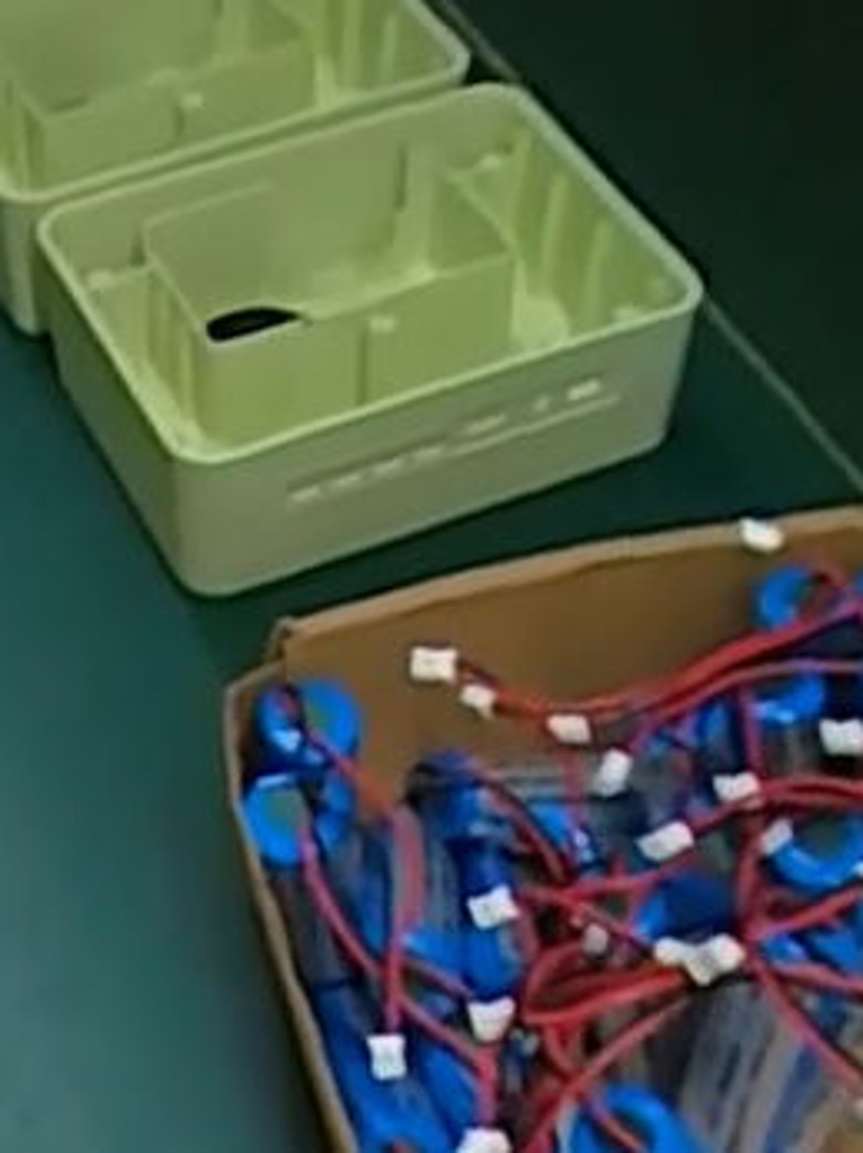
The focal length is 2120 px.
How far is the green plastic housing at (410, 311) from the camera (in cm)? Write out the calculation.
Opposite edges: (81, 420), (657, 232)
Actual span ~ 15.7 cm
Apparent span = sqrt((657 - 81)**2 + (420 - 232)**2) = 606 px
Distance from the camera = focal length * actual span / apparent span = 2120 * 15.7 / 606 = 54.9 cm
